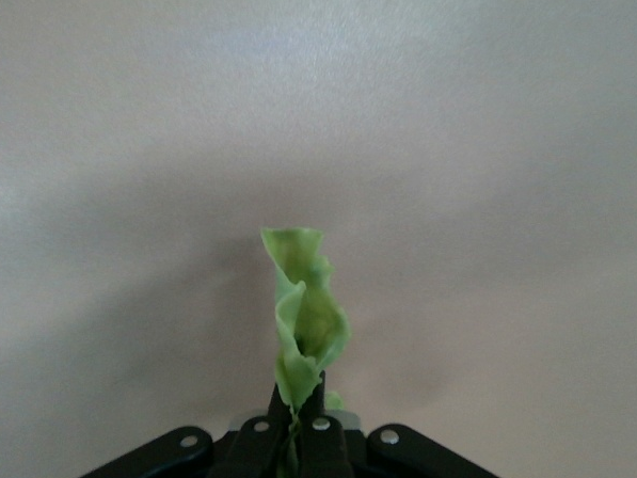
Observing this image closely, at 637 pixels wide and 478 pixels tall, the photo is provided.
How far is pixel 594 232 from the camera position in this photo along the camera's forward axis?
217 mm

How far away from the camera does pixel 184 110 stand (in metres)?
0.18

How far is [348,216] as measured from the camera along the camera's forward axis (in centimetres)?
20.1

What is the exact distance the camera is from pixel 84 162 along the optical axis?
18.4cm

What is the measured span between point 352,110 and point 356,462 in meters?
0.14

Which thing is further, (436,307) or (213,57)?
(436,307)

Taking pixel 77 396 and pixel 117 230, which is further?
pixel 77 396

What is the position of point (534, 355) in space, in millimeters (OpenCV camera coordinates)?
(125, 68, 234)

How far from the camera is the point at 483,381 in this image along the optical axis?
235 millimetres

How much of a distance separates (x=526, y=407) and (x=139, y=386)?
0.22 meters

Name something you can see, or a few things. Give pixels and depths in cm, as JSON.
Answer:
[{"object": "lettuce", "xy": [302, 315], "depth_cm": 14.3}]

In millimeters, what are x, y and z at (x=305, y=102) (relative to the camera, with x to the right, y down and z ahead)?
(-6, -61, 186)

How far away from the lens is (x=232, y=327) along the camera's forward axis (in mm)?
211

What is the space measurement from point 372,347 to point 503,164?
115 millimetres

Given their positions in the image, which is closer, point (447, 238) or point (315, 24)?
point (315, 24)

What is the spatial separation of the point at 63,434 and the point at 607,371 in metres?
0.31

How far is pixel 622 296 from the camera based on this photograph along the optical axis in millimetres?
229

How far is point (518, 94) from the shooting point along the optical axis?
193mm
